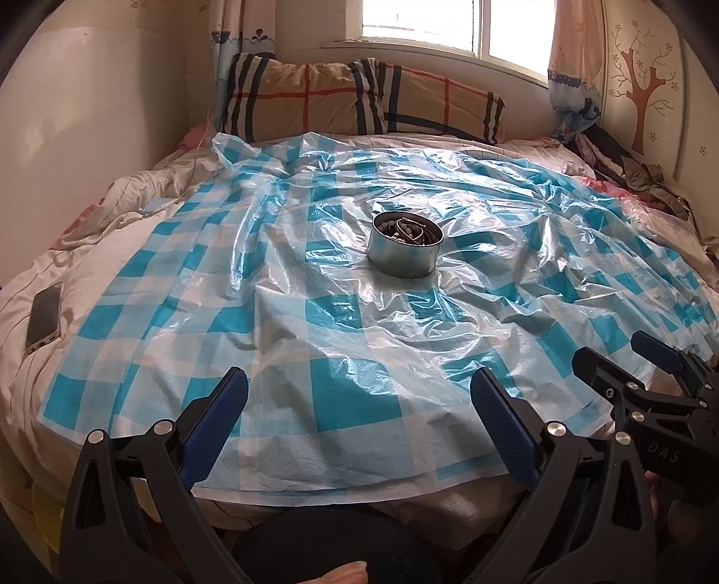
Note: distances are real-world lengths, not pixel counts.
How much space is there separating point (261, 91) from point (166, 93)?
1.518 feet

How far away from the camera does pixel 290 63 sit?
33.61 inches

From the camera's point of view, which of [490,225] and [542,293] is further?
[490,225]

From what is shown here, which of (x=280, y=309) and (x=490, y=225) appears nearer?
(x=280, y=309)

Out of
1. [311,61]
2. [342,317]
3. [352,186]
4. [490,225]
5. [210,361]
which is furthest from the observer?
[311,61]

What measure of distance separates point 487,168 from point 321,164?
1.613 ft

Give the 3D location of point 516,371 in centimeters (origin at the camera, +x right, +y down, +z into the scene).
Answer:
(14.1, 7.0, 21.0)

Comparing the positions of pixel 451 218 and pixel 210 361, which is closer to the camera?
pixel 210 361

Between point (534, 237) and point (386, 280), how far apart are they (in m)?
0.26

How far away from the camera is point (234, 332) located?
250mm

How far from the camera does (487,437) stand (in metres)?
0.15

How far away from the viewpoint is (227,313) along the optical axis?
28.2 centimetres

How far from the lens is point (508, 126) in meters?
1.02

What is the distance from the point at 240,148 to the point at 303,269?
0.66 meters

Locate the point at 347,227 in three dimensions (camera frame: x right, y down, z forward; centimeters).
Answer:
(-1.5, -10.1, 42.2)

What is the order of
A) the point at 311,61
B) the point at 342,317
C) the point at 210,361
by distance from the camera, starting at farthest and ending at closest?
the point at 311,61 → the point at 342,317 → the point at 210,361

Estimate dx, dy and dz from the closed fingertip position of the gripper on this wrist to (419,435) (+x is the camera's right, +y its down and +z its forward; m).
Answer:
(0.040, 0.056, 0.026)

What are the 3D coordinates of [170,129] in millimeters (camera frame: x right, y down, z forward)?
(-803, -701, 830)

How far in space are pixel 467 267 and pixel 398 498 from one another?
0.989ft

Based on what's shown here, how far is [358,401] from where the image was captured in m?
0.18

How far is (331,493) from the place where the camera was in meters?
0.14

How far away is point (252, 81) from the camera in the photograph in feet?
2.51

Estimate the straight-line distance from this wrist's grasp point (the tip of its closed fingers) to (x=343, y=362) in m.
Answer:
0.07

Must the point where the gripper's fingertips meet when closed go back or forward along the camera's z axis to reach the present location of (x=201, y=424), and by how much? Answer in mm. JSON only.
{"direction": "back", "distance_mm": 59}

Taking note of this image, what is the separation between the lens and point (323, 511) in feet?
0.43

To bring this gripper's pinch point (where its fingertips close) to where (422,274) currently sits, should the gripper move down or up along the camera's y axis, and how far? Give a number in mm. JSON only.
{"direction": "up", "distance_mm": 58}

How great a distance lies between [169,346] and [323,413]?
0.17 meters
